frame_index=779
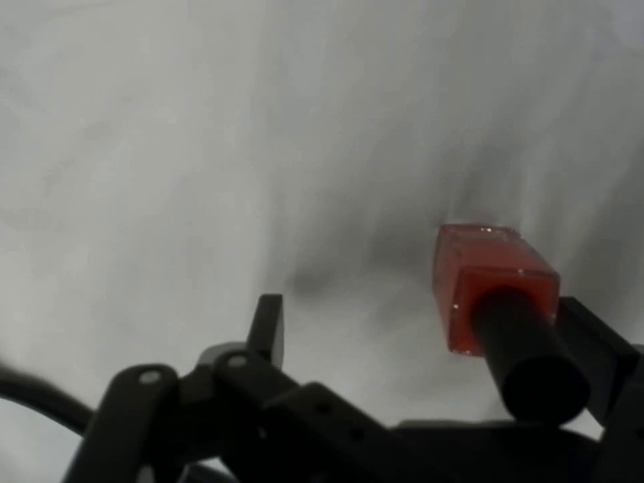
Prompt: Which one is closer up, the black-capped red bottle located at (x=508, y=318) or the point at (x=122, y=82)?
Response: The black-capped red bottle located at (x=508, y=318).

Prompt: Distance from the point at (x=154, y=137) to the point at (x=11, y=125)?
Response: 2.1 in.

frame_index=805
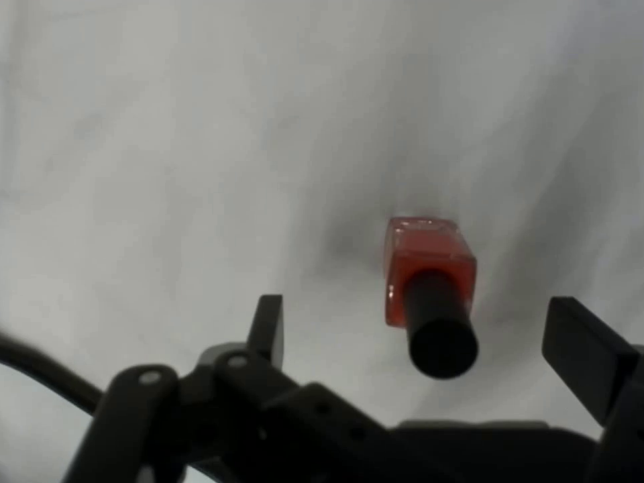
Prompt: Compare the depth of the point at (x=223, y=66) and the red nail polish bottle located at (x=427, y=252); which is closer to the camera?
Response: The red nail polish bottle located at (x=427, y=252).

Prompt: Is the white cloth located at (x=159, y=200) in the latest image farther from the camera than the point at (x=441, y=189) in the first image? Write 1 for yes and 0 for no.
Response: 1

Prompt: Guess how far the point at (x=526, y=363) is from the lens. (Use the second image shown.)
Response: 8.1 in.

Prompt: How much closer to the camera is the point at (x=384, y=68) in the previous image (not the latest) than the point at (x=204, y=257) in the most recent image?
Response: 2.0 in.

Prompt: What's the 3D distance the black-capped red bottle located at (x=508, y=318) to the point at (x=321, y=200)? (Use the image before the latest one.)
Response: 3.2 in.

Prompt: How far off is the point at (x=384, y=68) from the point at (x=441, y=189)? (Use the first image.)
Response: 1.8 in.

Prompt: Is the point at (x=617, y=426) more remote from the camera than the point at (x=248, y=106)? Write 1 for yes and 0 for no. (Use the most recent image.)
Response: 0

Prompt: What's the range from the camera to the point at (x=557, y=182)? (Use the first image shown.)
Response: 6.4 in.

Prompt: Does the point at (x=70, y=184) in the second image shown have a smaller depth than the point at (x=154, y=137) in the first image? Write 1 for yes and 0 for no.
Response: 0

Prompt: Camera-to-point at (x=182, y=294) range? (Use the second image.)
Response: 8.6 in.

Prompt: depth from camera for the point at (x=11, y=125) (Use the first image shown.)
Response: 7.1 in.

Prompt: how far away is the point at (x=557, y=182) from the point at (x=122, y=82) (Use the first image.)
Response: 6.0 in.

